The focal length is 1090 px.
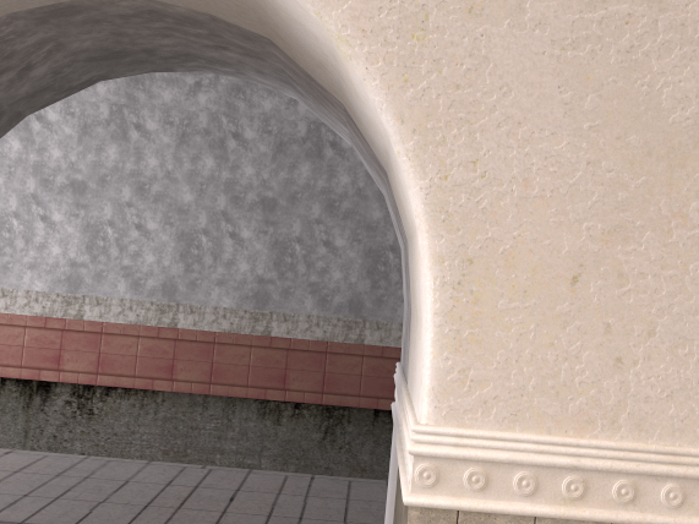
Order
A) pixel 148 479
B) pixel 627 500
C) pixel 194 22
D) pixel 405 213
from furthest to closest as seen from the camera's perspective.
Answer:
pixel 148 479
pixel 194 22
pixel 405 213
pixel 627 500

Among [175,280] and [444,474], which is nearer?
[444,474]

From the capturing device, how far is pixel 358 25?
3282mm

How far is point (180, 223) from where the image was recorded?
1164cm

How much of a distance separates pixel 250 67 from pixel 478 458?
3208 mm

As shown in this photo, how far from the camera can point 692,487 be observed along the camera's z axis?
352 cm

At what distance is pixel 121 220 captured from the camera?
11.7 meters

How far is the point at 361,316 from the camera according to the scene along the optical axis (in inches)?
461

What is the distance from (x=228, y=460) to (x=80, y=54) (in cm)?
679

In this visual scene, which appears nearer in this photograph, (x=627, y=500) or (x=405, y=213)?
(x=627, y=500)

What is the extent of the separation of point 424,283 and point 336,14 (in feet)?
2.99

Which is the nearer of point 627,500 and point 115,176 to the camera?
point 627,500

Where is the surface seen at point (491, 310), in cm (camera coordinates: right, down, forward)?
(46, 16, 352)

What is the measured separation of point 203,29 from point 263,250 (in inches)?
253

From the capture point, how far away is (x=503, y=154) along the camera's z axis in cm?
341

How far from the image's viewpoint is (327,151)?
1116 cm

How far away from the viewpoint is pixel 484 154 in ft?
11.2

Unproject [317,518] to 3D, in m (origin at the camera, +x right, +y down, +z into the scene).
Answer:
(-0.21, 1.77, 7.64)

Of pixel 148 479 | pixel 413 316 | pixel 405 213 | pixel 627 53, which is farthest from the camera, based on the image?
pixel 148 479

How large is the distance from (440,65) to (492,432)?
1193 millimetres

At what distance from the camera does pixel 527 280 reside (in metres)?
3.50

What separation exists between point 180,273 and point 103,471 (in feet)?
11.2

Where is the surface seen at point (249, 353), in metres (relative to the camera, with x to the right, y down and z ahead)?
(-1.07, 0.97, 11.76)
